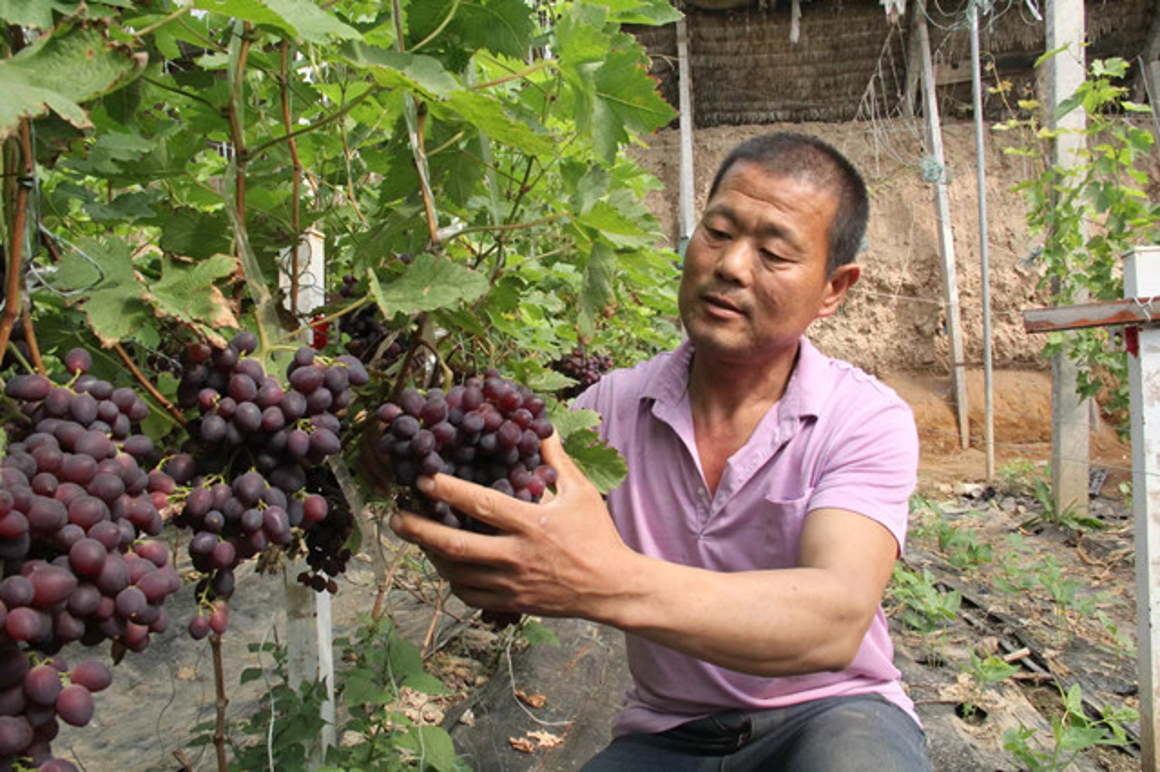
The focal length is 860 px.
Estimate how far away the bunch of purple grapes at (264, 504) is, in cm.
99.2
